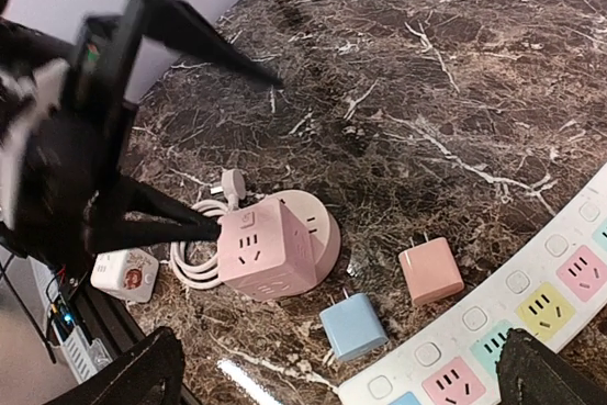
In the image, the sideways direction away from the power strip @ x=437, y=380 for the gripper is left.
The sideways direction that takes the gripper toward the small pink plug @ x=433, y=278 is right.
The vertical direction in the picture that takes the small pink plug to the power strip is down.
